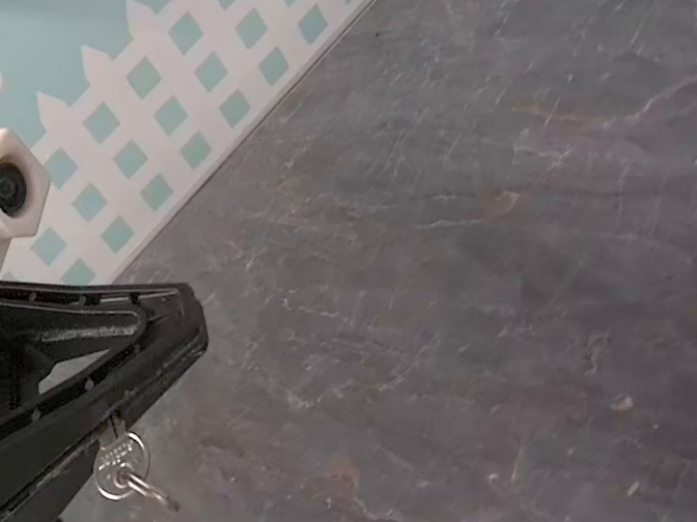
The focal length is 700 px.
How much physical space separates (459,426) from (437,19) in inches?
14.33

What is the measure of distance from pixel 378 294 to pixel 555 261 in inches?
4.00

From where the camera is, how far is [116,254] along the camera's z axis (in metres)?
0.715

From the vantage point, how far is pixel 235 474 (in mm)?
456

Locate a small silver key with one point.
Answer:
(119, 463)

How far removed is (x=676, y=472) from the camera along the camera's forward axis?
37.7 centimetres

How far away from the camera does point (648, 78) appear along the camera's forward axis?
1.715 ft

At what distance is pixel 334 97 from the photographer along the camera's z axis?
2.148 feet

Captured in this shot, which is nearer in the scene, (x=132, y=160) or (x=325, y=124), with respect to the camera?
(x=325, y=124)

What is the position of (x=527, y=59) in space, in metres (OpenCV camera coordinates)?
(0.116, -0.137, 0.581)

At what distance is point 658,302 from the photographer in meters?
0.429

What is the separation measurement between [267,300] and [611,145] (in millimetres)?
230

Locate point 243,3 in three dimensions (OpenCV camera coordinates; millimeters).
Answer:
(-108, -248, 723)

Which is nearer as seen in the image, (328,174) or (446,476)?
(446,476)

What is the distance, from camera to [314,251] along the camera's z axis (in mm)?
550

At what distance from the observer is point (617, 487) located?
1.248ft

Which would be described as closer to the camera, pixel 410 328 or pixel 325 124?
pixel 410 328

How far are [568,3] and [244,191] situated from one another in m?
0.270
